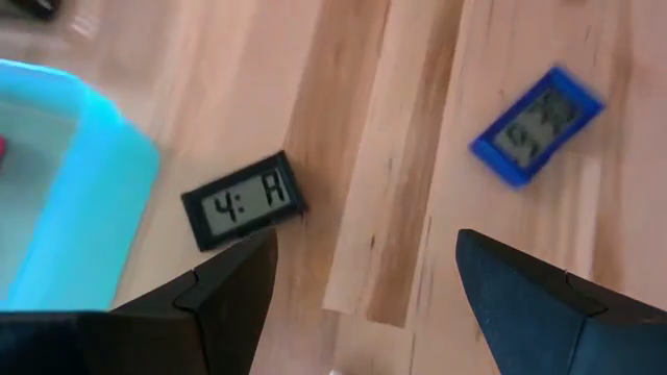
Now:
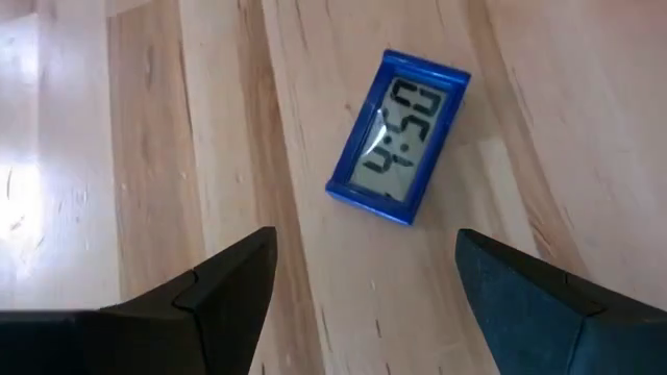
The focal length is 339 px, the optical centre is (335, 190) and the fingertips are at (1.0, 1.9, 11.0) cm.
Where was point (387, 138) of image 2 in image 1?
[529, 124]
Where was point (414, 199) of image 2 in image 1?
[531, 171]
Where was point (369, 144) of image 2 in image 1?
[516, 123]
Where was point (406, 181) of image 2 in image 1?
[531, 158]
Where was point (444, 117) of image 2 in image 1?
[571, 128]
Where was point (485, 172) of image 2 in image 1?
[579, 177]
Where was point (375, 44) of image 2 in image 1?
[541, 58]
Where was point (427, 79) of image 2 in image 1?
[571, 98]
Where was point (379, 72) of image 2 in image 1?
[542, 80]
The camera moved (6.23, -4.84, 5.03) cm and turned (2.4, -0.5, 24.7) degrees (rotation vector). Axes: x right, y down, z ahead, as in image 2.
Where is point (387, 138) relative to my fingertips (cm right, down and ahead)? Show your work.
In image 1: (529, 124)
Lens distortion: small
Without the rotation = (529, 124) rotated by (-2.4, 0.5, -24.7) degrees = (488, 63)
Disparity in x = 488 − 387 = 101 px
Pixels from centre = 488 − 335 = 153 px
Depth = (focal length × move right − pixels from centre × move ahead) ÷ disparity = (339 × 6.23 − 153 × 5.03) ÷ 101 = (2111.97 − 769.59) ÷ 101 = 1342.38 ÷ 101 = 13.3 cm
Right of the camera = (x − centre x) × depth ÷ focal length = (387 − 335) × 13.3 ÷ 339 = 2.0 cm
Down from the camera = (y − centre y) × depth ÷ focal length = (138 − 190) × 13.3 ÷ 339 = -2.0 cm
From the fingertips = (right, down, depth) − fingertips = (2.0, -2.0, 13.3) − (1.0, 1.9, 11.0) = (1.0, -3.9, 2.3) cm
Is that point where the fingertips would close? no
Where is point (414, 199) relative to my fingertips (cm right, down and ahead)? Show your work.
In image 1: (531, 171)
Lens distortion: small
Without the rotation = (531, 171) rotated by (-2.4, 0.5, -24.7) degrees = (511, 104)
Disparity in x = 511 − 414 = 97 px
Pixels from centre = 511 − 335 = 176 px
Depth = (focal length × move right − pixels from centre × move ahead) ÷ disparity = (339 × 6.23 − 176 × 5.03) ÷ 97 = (2111.97 − 885.28) ÷ 97 = 1226.69 ÷ 97 = 12.6 cm
Right of the camera = (x − centre x) × depth ÷ focal length = (414 − 335) × 12.6 ÷ 339 = 2.9 cm
Down from the camera = (y − centre y) × depth ÷ focal length = (199 − 190) × 12.6 ÷ 339 = 0.3 cm
From the fingertips = (right, down, depth) − fingertips = (2.9, 0.3, 12.6) − (1.0, 1.9, 11.0) = (1.9, -1.6, 1.6) cm
Is that point where the fingertips would close? no
